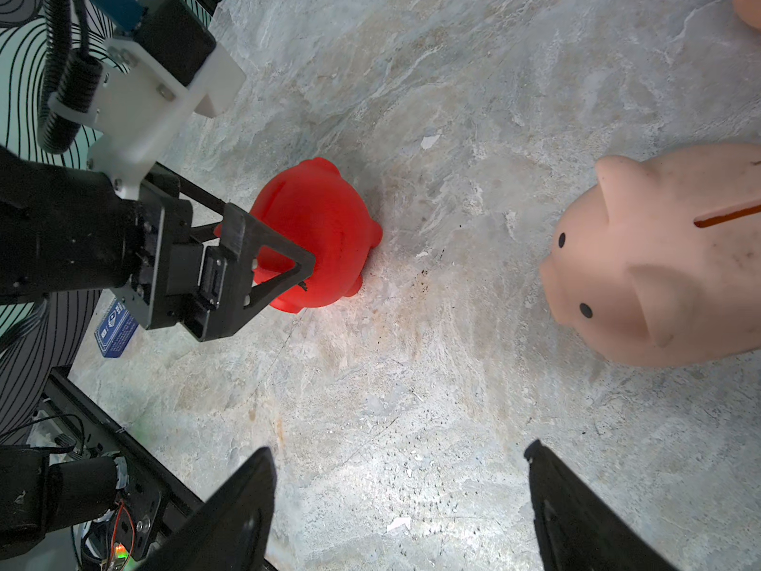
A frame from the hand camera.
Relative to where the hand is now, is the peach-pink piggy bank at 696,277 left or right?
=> Going by the photo, right.
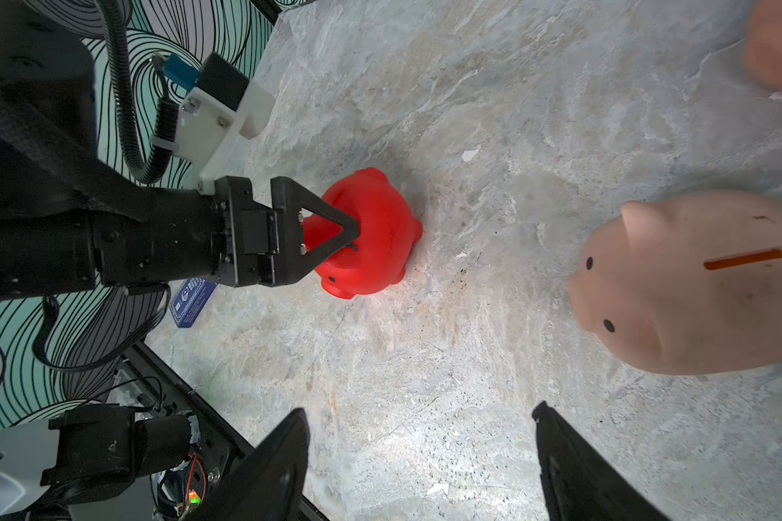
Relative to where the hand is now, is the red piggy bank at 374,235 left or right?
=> Going by the photo, left.
